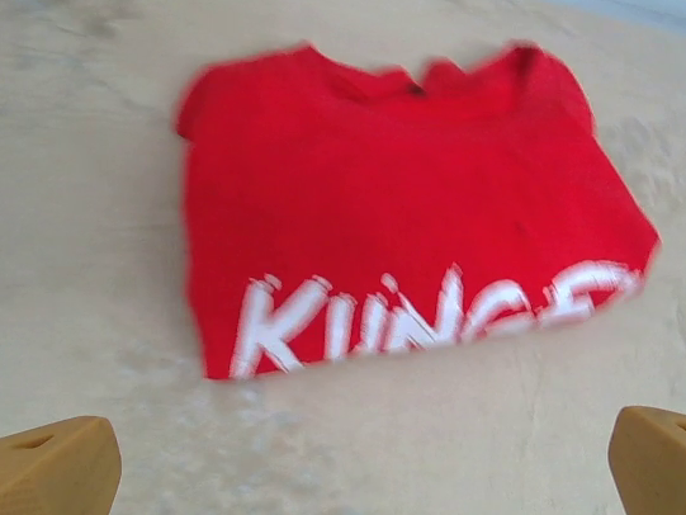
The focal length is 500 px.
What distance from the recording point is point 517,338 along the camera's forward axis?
0.948 ft

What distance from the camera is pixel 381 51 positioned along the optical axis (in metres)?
0.36

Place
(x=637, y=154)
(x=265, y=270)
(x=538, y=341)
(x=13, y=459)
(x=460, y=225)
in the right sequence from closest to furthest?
(x=13, y=459) < (x=265, y=270) < (x=460, y=225) < (x=538, y=341) < (x=637, y=154)

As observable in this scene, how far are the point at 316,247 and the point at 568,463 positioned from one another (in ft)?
0.59

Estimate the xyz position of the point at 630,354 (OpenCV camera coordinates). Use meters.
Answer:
(0.177, 0.060, 0.299)

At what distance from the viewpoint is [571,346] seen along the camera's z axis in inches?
11.53

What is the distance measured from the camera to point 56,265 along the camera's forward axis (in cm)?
25.7

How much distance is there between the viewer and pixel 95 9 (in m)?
0.33

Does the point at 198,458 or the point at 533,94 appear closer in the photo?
the point at 198,458

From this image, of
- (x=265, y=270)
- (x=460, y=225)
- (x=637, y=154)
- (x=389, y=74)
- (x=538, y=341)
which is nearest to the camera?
(x=265, y=270)

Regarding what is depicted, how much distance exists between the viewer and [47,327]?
0.24 meters

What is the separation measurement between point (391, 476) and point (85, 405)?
151 mm

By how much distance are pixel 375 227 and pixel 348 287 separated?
0.04 metres

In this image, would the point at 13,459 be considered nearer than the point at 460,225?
Yes

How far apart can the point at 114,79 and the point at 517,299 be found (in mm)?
274

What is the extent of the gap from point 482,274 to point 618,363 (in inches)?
4.64

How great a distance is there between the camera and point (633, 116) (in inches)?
15.10

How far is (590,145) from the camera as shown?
0.969 ft

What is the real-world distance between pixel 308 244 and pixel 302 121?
0.08 metres

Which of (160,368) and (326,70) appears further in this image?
(326,70)

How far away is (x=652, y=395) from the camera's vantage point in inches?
11.44

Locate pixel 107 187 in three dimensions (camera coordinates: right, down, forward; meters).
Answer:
(-0.132, -0.040, 0.279)

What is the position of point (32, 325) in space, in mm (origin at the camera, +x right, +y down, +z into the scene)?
(-152, 33, 244)
